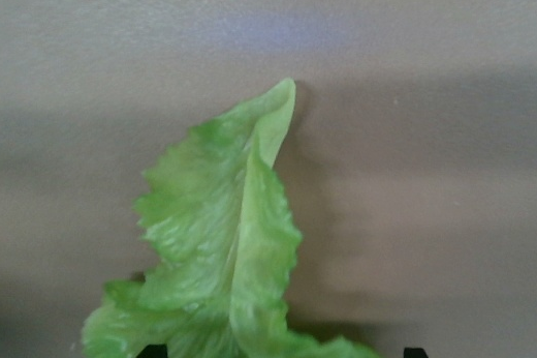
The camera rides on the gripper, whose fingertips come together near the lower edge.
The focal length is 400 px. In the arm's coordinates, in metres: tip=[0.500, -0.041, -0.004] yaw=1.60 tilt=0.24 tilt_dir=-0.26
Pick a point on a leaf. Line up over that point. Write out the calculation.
Leaf: pixel (230, 271)
Where the gripper would land: (289, 356)
Offset right in the picture ≈ -0.018 m
Offset up in the picture ≈ 0.046 m
Picture right, in the arm's axes = (cos(yaw), sin(yaw)) = (cos(1.60), sin(1.60)) = (-0.029, 1.000)
Picture up, in the arm's axes = (-sin(yaw), cos(yaw)) = (-1.000, -0.029)
Move = offset right × picture right + offset up × picture up = -0.018 × (-0.029, 1.000) + 0.046 × (-1.000, -0.029) = (-0.045, -0.019) m
Goal = tip + move = (0.500, -0.041) + (-0.045, -0.019) = (0.455, -0.060) m
Length of the move = √((-0.045)² + (-0.019)²) = 0.049 m
Lined up to begin with (within 0.02 m)? 0.049 ≥ 0.02, so no
